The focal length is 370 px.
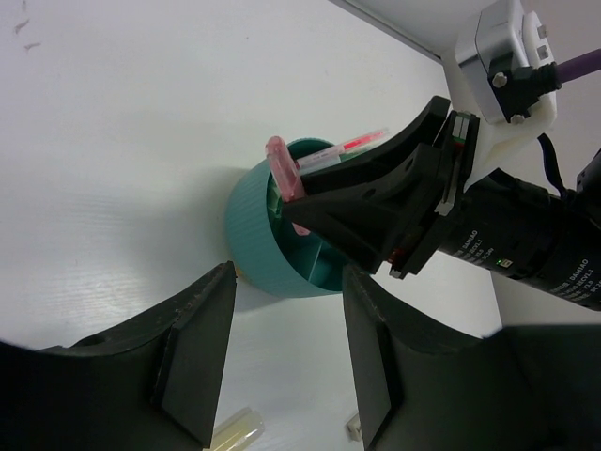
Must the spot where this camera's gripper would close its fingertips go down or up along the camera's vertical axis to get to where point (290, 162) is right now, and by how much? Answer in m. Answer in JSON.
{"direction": "up", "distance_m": 0.063}

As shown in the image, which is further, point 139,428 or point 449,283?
point 449,283

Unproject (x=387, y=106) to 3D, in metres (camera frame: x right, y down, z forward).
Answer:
(0.143, -0.205, 0.631)

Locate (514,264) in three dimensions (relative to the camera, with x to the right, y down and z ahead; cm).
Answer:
(12.2, 2.2, 21.1)

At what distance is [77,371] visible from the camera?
0.157 ft

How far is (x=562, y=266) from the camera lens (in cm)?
20.3

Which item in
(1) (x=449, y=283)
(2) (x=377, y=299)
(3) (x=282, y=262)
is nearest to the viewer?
(2) (x=377, y=299)

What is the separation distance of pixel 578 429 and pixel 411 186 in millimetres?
170

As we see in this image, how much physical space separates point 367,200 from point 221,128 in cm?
24.4

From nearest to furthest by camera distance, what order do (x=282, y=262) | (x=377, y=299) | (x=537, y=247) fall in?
1. (x=377, y=299)
2. (x=537, y=247)
3. (x=282, y=262)

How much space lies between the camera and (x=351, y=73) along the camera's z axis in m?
0.586

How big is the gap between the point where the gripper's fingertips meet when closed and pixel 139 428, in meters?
0.086

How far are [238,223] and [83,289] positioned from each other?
133 millimetres

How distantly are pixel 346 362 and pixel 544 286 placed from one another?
26.9cm

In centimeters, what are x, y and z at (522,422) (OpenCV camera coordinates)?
(2.1, 1.9, 3.5)

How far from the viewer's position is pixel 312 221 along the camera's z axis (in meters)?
0.261

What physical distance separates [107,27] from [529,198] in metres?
0.385

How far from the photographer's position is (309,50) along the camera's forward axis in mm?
532

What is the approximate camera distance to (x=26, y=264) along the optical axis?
0.264 meters

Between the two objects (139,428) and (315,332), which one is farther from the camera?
(315,332)

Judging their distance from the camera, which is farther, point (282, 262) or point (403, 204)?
point (282, 262)

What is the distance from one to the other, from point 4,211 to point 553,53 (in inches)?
35.83

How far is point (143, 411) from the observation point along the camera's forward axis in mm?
67

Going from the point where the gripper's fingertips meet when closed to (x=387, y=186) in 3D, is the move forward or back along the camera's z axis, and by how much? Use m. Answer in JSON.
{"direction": "forward", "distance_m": 0.054}

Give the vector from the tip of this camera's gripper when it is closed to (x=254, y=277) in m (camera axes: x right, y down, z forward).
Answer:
(-0.039, 0.030, 0.197)

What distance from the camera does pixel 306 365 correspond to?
0.397 meters

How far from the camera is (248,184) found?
331mm
